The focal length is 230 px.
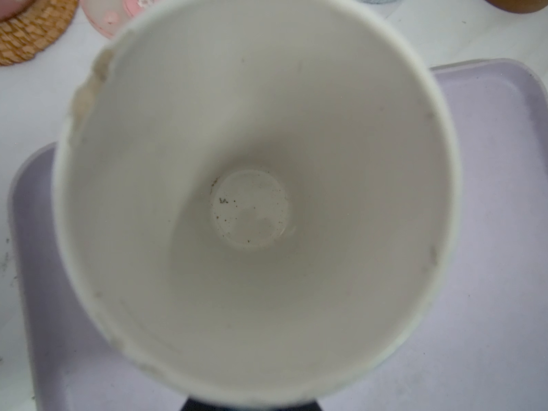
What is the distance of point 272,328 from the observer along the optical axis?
0.211 ft

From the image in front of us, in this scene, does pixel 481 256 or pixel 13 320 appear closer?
pixel 13 320

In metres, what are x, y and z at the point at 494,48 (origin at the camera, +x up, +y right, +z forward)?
(0.124, 0.185, 0.213)

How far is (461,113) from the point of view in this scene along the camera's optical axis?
7.76 inches

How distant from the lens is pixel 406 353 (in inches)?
6.89

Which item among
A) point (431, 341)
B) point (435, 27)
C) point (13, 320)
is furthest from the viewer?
point (435, 27)

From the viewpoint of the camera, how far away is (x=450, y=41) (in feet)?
0.671

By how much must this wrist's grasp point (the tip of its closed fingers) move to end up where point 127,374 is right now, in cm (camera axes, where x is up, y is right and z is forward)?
(-4.9, -8.0, 4.1)

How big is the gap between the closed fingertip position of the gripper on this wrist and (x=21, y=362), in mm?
151

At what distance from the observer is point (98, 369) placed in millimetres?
132

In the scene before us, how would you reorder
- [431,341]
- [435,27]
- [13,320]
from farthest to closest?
[435,27], [431,341], [13,320]

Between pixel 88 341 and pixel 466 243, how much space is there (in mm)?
269

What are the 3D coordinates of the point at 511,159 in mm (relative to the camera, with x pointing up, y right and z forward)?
(34, 186, 204)

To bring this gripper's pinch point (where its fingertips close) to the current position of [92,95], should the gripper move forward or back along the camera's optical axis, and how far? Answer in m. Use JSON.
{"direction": "back", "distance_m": 0.051}

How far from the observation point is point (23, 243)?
0.128 meters

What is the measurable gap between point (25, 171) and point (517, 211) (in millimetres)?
350

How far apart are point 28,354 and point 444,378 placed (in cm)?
26.9

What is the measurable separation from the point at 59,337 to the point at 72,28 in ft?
0.624

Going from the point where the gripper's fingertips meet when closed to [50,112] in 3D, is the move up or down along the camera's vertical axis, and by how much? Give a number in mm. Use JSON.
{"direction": "up", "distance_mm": 106}

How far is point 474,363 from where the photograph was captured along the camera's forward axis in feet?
0.607

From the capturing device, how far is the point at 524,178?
0.205m

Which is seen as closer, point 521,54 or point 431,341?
point 431,341

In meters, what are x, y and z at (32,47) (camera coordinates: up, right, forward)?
(0.097, -0.160, 0.134)

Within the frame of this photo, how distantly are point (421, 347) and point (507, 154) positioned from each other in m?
0.157

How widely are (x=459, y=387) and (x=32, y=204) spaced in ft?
1.015

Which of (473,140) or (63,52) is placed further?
(473,140)

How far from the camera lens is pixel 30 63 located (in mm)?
136
